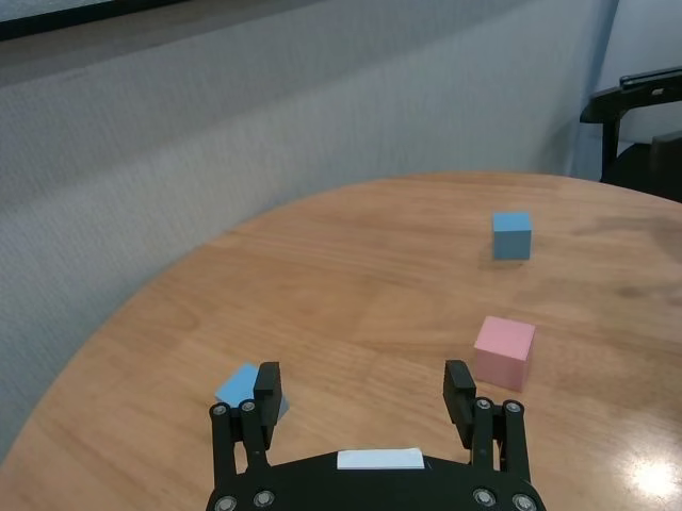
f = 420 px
Input: If I'm looking through this camera, how far away is the spot at pixel 352,148? Tell me briefly.
Output: Roughly 61.9 centimeters from the viewpoint.
Input: What's the distance from my viewpoint to the spot at pixel 407,116? Answer in a sentence.
Output: The camera is 68.3 centimeters from the spot at pixel 407,116.
Input: The spot at pixel 127,225 — depth? Answer in a sentence.
Output: It's 43.1 centimeters away.
Input: Is the spot at pixel 548,263 farther from the camera than the spot at pixel 338,154? (yes/no)
Output: No
